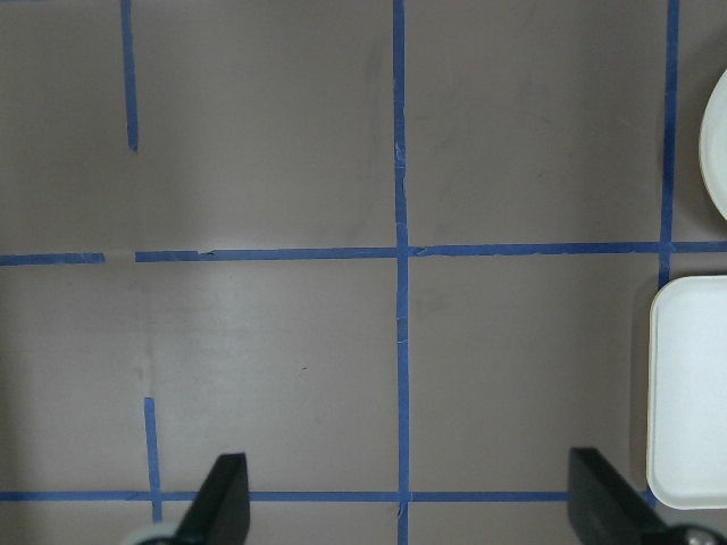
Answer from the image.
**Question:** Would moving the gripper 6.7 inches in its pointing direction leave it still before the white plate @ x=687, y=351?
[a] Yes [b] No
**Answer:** [a]

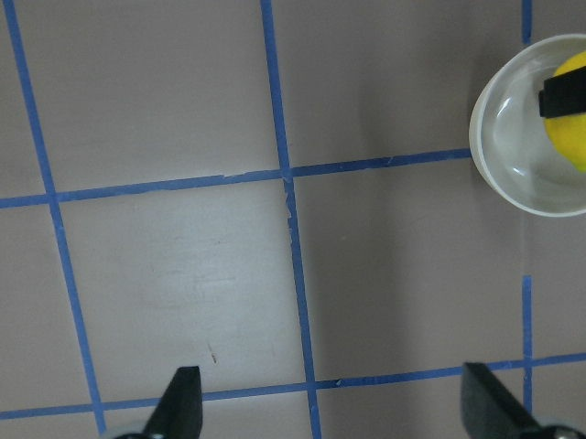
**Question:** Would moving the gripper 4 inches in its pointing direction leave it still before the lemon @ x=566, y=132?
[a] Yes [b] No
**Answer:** [a]

